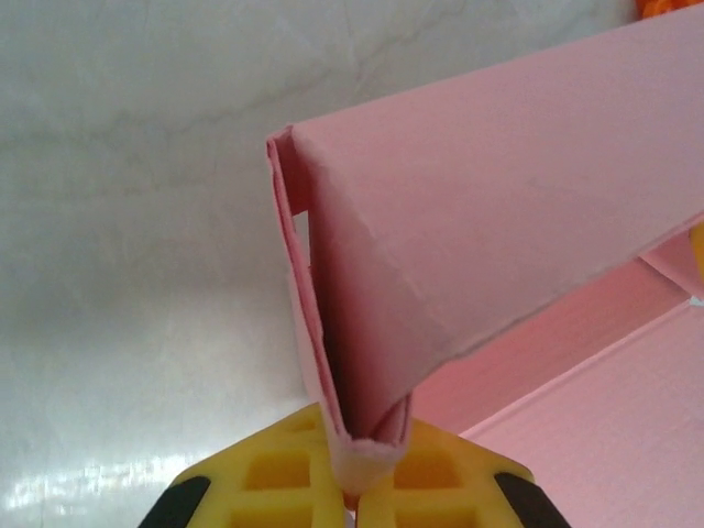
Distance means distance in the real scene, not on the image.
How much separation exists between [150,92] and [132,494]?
10.9 centimetres

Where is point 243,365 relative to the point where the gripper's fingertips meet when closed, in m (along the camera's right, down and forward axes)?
(-0.032, -0.005, 0.037)

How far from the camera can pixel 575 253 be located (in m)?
0.07

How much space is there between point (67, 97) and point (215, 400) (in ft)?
0.29

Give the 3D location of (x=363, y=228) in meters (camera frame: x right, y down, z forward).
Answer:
(0.003, -0.006, 0.068)

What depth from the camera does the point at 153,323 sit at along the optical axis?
0.380 feet

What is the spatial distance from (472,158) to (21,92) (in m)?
0.10

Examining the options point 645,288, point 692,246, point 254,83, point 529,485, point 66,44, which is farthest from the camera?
point 645,288

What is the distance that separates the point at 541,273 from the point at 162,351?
0.10m

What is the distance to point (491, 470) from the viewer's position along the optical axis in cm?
6.3

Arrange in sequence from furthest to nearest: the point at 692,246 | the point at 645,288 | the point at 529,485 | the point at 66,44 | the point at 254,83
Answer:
the point at 645,288, the point at 692,246, the point at 254,83, the point at 66,44, the point at 529,485

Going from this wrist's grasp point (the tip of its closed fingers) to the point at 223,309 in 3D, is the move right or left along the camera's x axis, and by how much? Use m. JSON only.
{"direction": "left", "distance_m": 0.036}

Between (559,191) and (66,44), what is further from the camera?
(66,44)

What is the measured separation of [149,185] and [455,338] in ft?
0.29

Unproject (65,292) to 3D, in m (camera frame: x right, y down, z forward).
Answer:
(-0.069, 0.007, 0.105)

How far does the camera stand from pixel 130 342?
11.4cm

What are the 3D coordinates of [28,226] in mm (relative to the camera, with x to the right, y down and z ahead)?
(-74, -9, 99)

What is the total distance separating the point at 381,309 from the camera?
0.209 ft

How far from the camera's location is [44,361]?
0.344ft

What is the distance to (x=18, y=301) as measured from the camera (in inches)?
3.96

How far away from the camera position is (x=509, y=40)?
0.16m

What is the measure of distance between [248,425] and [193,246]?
0.06m

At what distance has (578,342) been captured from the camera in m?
0.17

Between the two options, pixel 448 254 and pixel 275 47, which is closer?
pixel 448 254

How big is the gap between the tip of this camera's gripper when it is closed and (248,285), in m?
0.05

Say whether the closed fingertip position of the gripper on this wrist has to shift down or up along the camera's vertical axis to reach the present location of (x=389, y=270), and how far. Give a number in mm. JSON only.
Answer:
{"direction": "up", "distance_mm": 34}

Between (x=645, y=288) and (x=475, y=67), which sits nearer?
(x=475, y=67)
